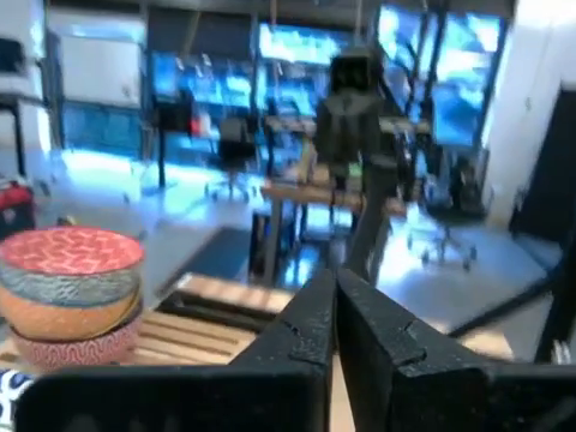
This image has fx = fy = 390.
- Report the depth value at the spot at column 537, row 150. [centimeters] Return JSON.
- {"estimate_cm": 352.0}
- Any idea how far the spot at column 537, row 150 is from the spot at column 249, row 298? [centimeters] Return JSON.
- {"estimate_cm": 365.4}
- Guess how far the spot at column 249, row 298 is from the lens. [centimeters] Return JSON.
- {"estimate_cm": 87.1}
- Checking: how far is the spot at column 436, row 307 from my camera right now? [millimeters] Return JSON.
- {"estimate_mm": 2630}
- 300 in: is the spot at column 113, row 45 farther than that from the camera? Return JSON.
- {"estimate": false}
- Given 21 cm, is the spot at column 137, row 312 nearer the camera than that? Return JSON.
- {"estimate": false}
